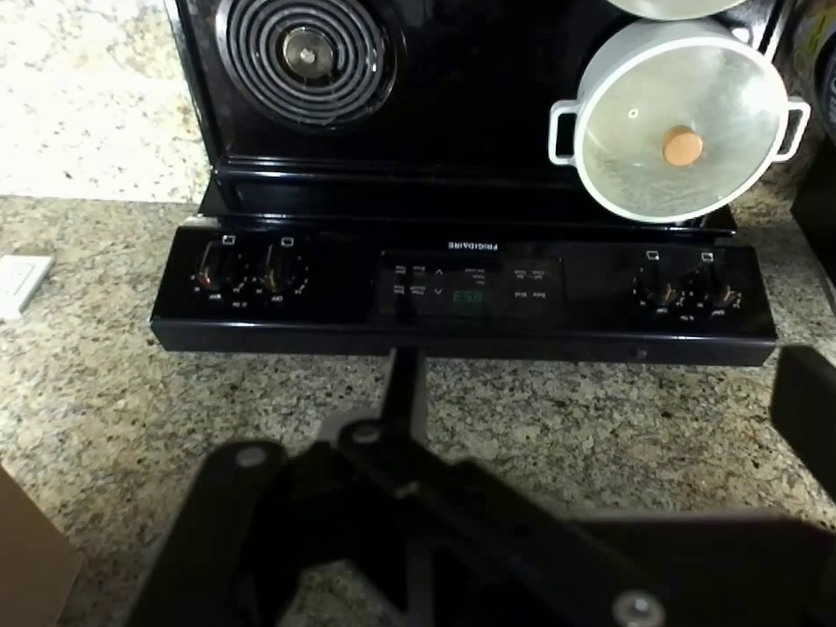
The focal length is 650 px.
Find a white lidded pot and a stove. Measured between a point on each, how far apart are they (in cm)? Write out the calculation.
White lidded pot: at (637, 167), depth ≈ 81.7 cm
Stove: at (461, 292), depth ≈ 81.8 cm
Offset in the image plane ≈ 27.2 cm
Depth offset = 81.8 - 81.7 = 0.1 cm
Distance = √(offset in the image plane² + depth offset²) = √(27.2² + 0.1²) = 27.2 cm
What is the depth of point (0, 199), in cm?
102.9
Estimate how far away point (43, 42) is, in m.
0.874
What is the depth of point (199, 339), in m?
0.785
